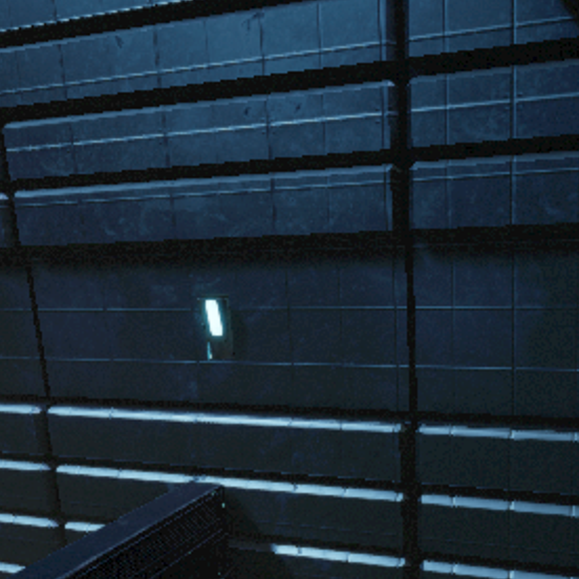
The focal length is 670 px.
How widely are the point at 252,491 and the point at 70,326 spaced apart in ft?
12.5

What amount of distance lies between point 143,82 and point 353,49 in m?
2.90

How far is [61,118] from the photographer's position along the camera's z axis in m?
10.4

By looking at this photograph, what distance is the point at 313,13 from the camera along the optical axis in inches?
338

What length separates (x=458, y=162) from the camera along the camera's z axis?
790 cm

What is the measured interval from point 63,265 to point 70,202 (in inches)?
39.1

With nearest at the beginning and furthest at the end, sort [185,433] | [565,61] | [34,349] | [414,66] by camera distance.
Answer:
[565,61] < [414,66] < [185,433] < [34,349]

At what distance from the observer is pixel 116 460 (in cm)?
1045

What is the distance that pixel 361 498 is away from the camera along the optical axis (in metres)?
8.63

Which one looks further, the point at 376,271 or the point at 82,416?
the point at 82,416

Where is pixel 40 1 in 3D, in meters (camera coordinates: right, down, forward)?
(-3.10, -3.60, 10.36)

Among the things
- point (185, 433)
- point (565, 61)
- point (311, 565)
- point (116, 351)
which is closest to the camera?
point (565, 61)

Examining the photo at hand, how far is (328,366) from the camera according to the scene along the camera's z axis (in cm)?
899

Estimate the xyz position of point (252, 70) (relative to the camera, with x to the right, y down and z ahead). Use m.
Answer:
(-0.35, -2.56, 8.99)

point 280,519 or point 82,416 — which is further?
point 82,416

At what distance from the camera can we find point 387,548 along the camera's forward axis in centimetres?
855

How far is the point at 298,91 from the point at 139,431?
17.2 feet

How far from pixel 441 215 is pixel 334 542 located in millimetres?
4597

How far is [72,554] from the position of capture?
24.6 feet

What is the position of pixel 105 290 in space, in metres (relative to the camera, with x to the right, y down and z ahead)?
(-2.58, 0.12, 10.55)

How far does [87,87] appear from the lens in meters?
10.1

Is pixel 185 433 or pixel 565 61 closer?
pixel 565 61

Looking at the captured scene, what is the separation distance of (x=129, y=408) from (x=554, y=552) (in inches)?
259
